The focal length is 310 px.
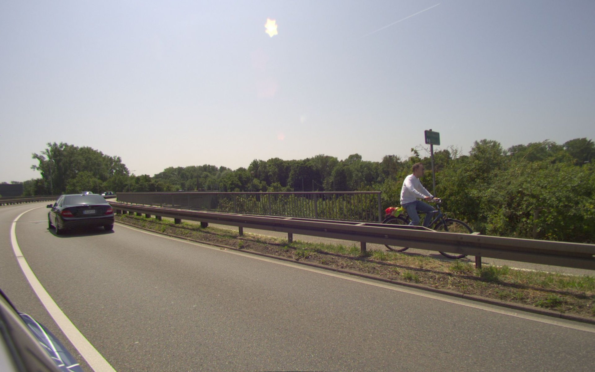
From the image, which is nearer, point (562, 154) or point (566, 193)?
point (566, 193)

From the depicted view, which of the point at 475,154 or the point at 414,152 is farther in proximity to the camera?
the point at 414,152

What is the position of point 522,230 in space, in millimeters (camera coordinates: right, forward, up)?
(5102, 6879, -980)

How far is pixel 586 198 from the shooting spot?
607cm

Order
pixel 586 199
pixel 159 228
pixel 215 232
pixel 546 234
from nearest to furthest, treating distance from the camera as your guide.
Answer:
pixel 586 199
pixel 546 234
pixel 215 232
pixel 159 228

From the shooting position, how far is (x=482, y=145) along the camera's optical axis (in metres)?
8.38

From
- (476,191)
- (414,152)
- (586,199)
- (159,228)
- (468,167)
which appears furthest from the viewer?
(414,152)

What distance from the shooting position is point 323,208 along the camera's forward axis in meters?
10.8

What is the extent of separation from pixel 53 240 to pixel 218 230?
17.9ft

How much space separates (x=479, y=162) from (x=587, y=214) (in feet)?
8.33

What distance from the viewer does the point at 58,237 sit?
10.7m

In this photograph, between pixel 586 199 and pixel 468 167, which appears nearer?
pixel 586 199

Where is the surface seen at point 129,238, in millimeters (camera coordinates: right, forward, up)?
(-5357, 10110, -1696)

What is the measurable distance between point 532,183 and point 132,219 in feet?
49.2

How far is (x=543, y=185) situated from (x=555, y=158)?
114 centimetres

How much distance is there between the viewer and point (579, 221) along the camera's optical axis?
596 cm

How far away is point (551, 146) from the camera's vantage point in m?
8.11

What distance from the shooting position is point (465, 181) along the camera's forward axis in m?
8.40

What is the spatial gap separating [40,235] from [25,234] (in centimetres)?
107

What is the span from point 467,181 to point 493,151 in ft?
5.32

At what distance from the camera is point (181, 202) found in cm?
1783

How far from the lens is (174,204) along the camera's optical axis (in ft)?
60.6

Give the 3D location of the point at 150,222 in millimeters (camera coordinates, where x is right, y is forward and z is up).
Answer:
(-5922, 12828, -1499)
